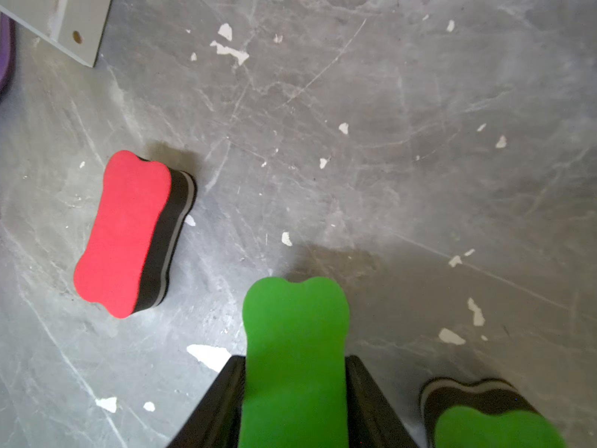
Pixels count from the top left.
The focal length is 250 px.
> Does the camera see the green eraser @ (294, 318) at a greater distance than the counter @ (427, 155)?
nope
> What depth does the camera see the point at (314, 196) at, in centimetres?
12.1 centimetres
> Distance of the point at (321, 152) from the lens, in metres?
0.122 metres
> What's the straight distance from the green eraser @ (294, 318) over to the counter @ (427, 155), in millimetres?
86 millimetres
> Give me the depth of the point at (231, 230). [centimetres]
12.8 centimetres
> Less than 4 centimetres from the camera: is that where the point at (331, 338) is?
nope
